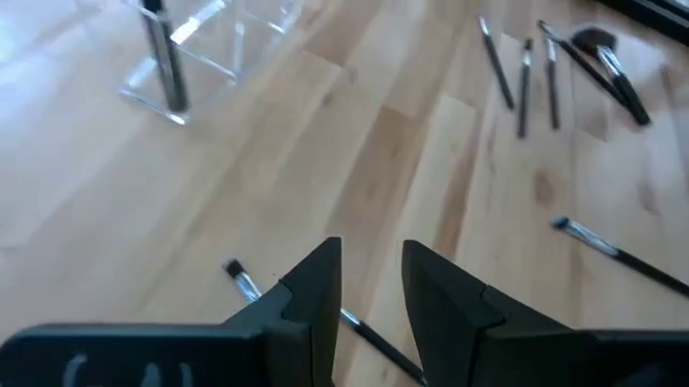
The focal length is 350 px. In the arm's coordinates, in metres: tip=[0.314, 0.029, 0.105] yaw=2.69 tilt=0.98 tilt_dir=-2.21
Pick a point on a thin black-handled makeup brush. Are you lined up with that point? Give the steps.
Thin black-handled makeup brush: at (489, 43)
Going straight down, the gripper lands at: (318, 333)
Error right in the picture: about 0.167 m
Error up in the picture: about 0.301 m
Picture right, in the arm's axes = (cos(yaw), sin(yaw)) = (cos(2.69), sin(2.69)) = (-0.900, 0.436)
Picture up, in the arm's axes = (-sin(yaw), cos(yaw)) = (-0.436, -0.900)
Move = error right * picture right + error up * picture up = 0.167 * (-0.900, 0.436) + 0.301 * (-0.436, -0.900) = (-0.282, -0.198) m
Goal = tip + move = (0.314, 0.029) + (-0.282, -0.198) = (0.032, -0.169) m
Distance to move = sqrt((-0.282)^2 + (-0.198)^2) = 0.345 m
Lined up (within 0.02 m)? 0.345 >= 0.02, so no
